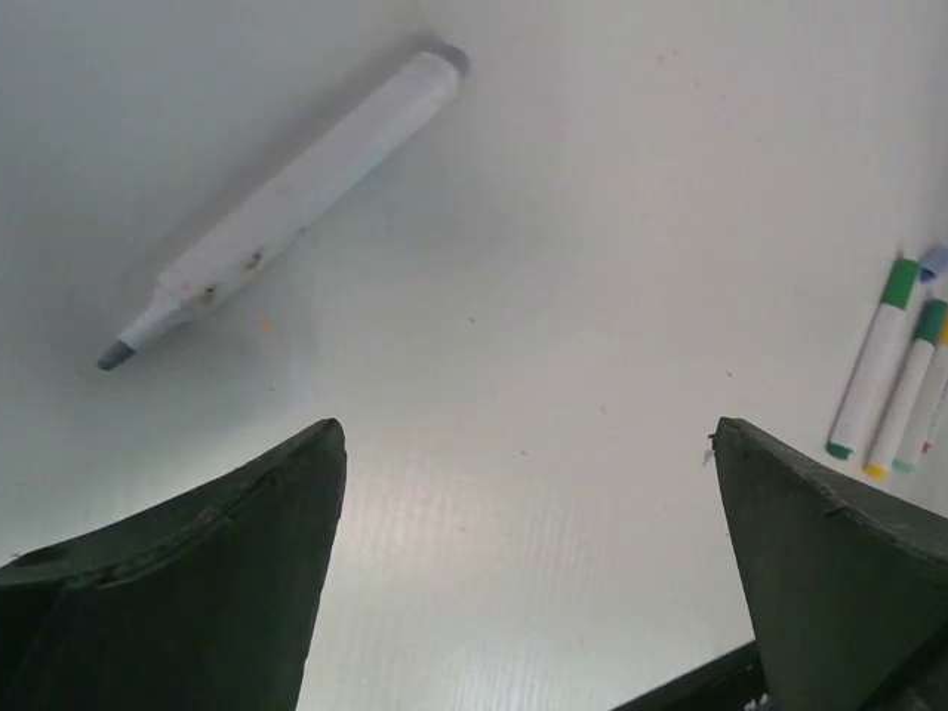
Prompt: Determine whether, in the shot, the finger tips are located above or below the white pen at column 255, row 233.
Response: below

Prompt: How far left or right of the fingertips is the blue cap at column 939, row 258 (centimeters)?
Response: 25.4 to the right

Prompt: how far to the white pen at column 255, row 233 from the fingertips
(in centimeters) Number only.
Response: 7.9

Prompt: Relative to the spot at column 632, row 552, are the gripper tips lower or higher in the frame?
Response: higher

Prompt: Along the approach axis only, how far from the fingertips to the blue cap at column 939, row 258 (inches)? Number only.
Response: 8.6

